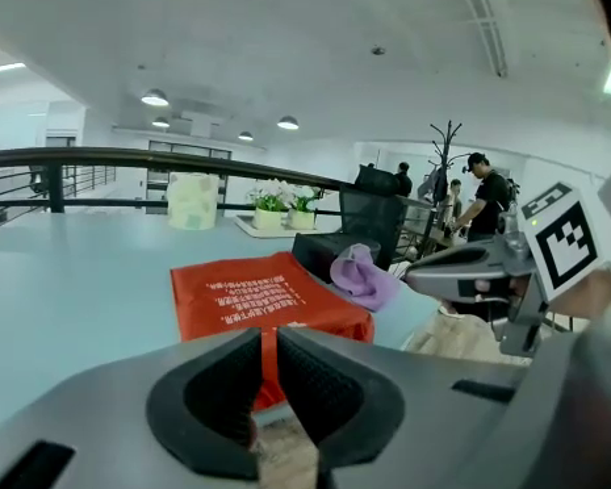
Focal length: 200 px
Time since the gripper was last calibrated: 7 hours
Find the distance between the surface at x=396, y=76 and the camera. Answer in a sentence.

The distance between the lens and the surface at x=396, y=76 is 305 cm.

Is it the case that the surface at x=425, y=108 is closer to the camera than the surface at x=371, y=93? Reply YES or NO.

YES

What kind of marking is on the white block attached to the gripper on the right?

A black-and-white square marker pattern

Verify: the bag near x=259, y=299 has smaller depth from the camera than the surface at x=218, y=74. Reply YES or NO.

YES

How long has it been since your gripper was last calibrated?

It has been 7 hours since my gripper was last calibrated.

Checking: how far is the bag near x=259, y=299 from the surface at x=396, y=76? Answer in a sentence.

The distance separating the bag near x=259, y=299 and the surface at x=396, y=76 is roughly 470 cm.

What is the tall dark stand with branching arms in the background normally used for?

It is normally used for hanging coats, bags and similar items.

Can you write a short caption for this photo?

A gripper reaches toward a red plastic bag on a pale table in a bright room.

